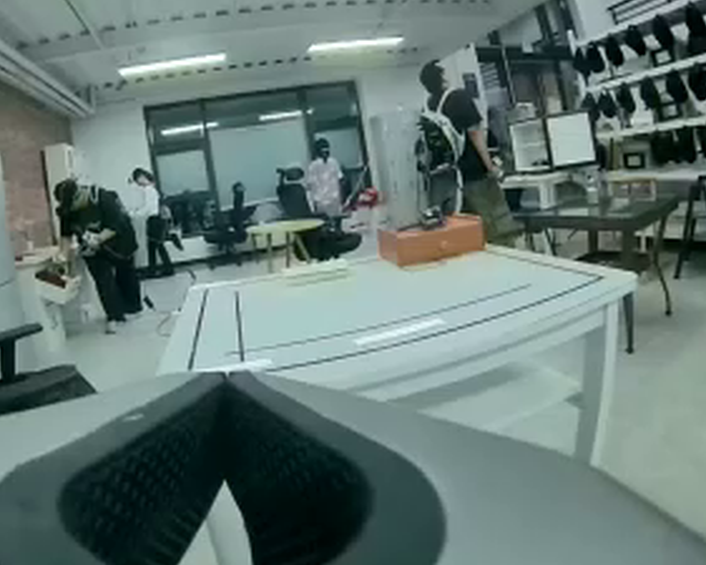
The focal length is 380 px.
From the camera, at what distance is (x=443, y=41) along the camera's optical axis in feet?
15.225

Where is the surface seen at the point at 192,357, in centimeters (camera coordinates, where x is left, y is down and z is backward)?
(23.8, 12.5, -55.6)

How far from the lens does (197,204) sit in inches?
161.10

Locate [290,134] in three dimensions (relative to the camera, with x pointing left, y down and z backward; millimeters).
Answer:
(701, -1770, -4293)

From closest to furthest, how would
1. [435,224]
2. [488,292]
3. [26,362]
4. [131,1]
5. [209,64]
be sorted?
1. [488,292]
2. [435,224]
3. [26,362]
4. [131,1]
5. [209,64]

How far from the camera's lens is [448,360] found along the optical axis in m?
0.556

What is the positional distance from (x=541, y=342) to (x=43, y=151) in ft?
15.806

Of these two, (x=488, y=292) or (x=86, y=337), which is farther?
(x=86, y=337)

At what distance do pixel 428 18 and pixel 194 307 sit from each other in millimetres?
4569

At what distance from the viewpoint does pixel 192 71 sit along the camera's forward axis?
3.616 meters

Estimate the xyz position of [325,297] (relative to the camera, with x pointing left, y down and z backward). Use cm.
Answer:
(5.6, 3.2, -80.7)

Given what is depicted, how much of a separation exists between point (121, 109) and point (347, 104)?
9.360 ft

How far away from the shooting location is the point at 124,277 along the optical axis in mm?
2886

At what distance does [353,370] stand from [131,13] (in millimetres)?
3794

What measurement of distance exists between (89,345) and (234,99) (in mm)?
3187

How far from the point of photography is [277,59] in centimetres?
389.3

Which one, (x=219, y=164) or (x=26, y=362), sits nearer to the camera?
(x=26, y=362)

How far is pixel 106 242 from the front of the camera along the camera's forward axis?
101.69 inches

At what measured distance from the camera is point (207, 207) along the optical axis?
414.0 centimetres

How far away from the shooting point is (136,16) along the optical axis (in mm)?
2572

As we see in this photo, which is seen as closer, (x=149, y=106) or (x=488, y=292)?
(x=488, y=292)

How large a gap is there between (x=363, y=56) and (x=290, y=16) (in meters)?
1.363

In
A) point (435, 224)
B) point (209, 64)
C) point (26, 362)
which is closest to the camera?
point (435, 224)
